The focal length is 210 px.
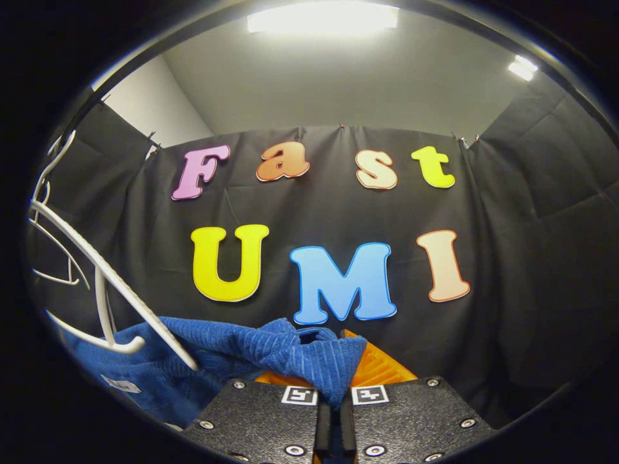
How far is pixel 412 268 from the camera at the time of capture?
0.628 m

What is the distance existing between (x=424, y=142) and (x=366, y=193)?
50.7 cm

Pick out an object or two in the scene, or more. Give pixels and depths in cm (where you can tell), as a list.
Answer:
- hanger (119, 282)
- shirt (283, 354): 9.4 cm
- dark cloth wall (534, 258)

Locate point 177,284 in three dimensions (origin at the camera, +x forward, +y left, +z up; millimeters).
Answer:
(597, 473, -202)

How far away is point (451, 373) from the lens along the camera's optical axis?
0.416 metres

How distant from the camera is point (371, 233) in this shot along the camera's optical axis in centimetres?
69.1

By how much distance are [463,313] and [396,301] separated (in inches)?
10.27

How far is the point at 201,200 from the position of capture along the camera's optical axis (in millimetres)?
757

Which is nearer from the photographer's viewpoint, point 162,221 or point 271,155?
point 162,221

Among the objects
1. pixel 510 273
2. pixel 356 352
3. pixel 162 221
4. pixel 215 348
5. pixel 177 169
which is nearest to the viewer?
pixel 356 352

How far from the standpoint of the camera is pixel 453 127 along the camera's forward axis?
5.946 ft

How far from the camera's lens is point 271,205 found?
741 mm

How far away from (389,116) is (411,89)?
0.502 metres

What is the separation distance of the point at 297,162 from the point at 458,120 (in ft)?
7.786

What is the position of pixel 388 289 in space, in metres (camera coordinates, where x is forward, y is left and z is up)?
(0.614, -0.254, -0.212)

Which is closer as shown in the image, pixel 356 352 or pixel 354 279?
pixel 356 352

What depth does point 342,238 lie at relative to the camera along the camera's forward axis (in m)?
0.692

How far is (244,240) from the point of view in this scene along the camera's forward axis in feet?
2.240
